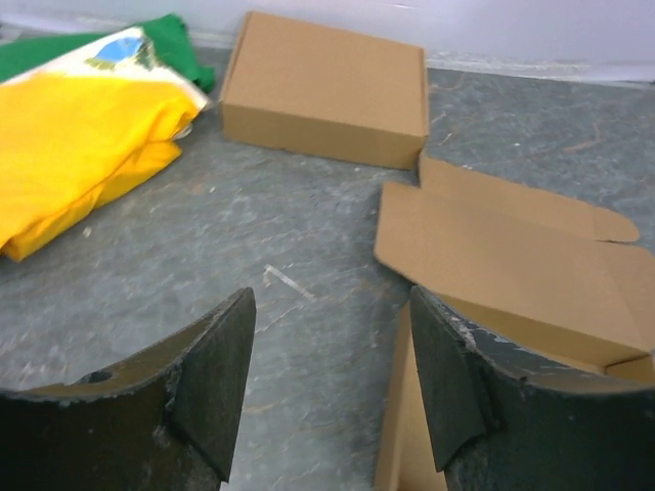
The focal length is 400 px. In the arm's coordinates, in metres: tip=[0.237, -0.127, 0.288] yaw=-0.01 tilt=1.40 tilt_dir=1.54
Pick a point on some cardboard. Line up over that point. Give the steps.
Cardboard: at (403, 419)
Where the gripper would land: (283, 403)
Gap right in the image ≈ 0.108 m
Gap up in the image ≈ -0.017 m
Image right, in the arm's axes = (cos(yaw), sin(yaw)) = (cos(-0.01), sin(-0.01)) = (1.000, -0.010)
Image up, in the arm's axes = (-sin(yaw), cos(yaw)) = (0.010, 1.000)
Move = gap right * image right + gap up * image up = 0.108 * (1.000, -0.010) + (-0.017) * (0.010, 1.000) = (0.108, -0.018) m
New position = tip + move = (0.237, -0.127) + (0.108, -0.018) = (0.345, -0.145) m
Length of the move = sqrt(0.108^2 + (-0.018)^2) = 0.109 m
Lined up to begin with (within 0.02 m)? 0.109 >= 0.02, so no
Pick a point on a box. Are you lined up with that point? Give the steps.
Box: at (310, 89)
Where the gripper would land: (283, 403)
Gap right in the image ≈ 0.009 m
Gap up in the image ≈ 0.366 m
Image right, in the arm's axes = (cos(yaw), sin(yaw)) = (cos(-0.01), sin(-0.01)) = (1.000, -0.010)
Image up, in the arm's axes = (-sin(yaw), cos(yaw)) = (0.010, 1.000)
Move = gap right * image right + gap up * image up = 0.009 * (1.000, -0.010) + 0.366 * (0.010, 1.000) = (0.013, 0.366) m
New position = tip + move = (0.237, -0.127) + (0.013, 0.366) = (0.250, 0.239) m
Length of the move = sqrt(0.013^2 + 0.366^2) = 0.366 m
Lined up (within 0.02 m)? 0.366 >= 0.02, so no
